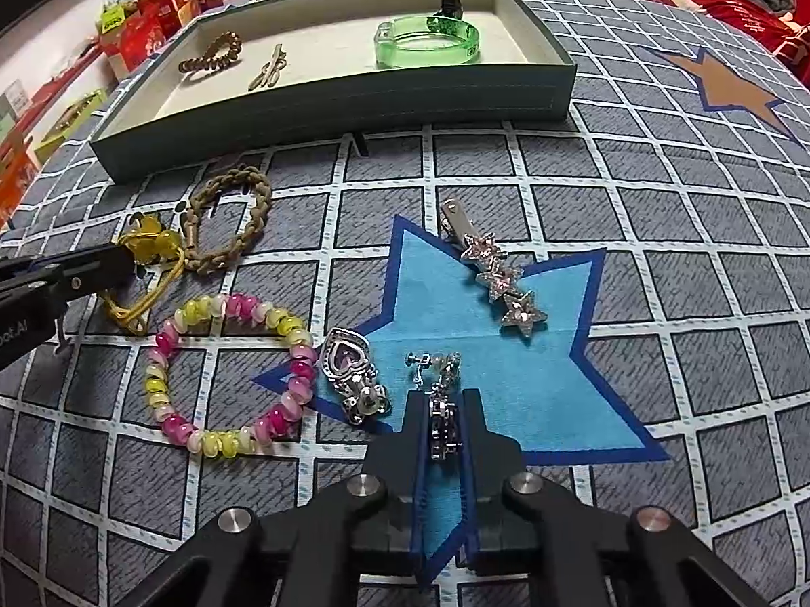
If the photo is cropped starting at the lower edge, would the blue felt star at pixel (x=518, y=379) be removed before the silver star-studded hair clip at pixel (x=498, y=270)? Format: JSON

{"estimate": "yes"}

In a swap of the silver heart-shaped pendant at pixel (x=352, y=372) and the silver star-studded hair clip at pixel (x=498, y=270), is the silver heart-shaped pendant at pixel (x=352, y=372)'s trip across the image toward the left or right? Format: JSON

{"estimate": "right"}

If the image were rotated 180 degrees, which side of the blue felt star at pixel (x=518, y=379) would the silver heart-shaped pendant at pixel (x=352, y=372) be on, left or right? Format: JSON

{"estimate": "right"}

